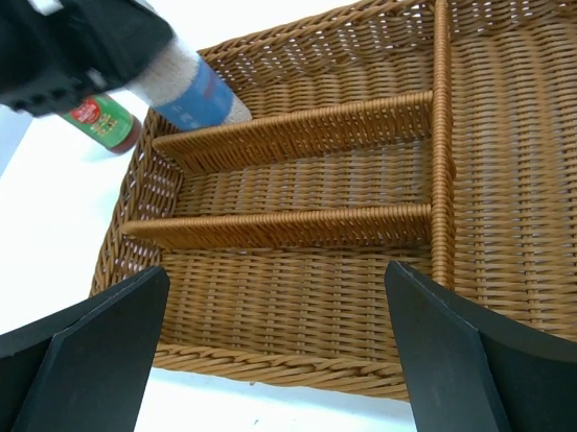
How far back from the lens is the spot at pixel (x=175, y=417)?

32.0 centimetres.

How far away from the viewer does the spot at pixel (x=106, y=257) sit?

Approximately 34.0 centimetres.

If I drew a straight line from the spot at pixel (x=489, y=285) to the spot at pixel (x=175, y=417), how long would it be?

~25.2 centimetres

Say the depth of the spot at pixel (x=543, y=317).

Close to 23.3 centimetres.

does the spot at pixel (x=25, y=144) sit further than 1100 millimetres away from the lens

No.

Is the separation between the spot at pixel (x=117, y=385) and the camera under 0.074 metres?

No.

